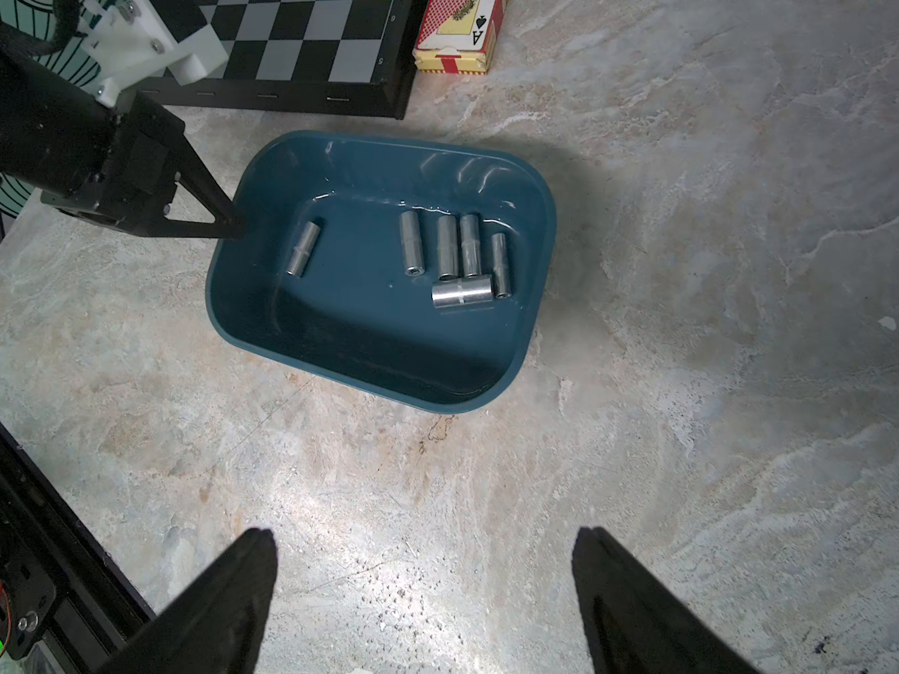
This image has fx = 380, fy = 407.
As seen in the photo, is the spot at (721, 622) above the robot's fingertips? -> No.
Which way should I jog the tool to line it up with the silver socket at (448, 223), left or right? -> Right.
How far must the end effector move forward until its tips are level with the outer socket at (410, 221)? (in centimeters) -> Around 25.4 centimeters.
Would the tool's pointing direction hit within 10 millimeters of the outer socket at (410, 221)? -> No.
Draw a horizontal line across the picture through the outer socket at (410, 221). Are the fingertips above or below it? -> Below.
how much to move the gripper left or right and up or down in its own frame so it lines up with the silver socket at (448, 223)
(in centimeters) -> Right by 2.4 centimeters, up by 2.6 centimeters.
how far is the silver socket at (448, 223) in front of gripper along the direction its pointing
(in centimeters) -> Around 24.4 centimeters.
